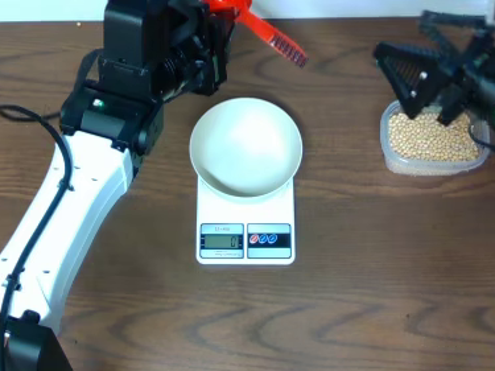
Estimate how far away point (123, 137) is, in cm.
52.3
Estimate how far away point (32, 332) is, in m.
0.426
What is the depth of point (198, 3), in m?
0.621
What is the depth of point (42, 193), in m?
0.493
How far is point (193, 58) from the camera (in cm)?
63.1
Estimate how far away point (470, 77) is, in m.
0.554
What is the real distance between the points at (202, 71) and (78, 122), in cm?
19.0
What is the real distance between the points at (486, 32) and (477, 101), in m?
0.093
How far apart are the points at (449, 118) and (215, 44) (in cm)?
25.5
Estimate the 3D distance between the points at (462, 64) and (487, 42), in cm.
10.5
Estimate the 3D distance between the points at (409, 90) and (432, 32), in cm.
10.6
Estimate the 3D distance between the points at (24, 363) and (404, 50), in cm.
44.3
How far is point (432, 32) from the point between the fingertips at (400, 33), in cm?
5.1
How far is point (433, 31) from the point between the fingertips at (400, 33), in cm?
5.2
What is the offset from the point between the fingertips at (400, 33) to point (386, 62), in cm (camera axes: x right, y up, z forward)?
-2.5, -4.0, -3.2
